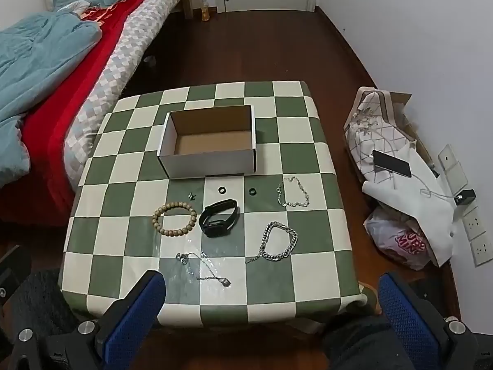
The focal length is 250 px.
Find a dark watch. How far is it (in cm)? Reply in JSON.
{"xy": [212, 227], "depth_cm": 41.4}
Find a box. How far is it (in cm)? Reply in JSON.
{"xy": [203, 142], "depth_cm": 52.3}
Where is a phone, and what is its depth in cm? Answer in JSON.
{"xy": [384, 160], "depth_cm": 81.8}
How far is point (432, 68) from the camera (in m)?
0.749
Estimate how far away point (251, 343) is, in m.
0.704
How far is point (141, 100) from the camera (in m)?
0.598
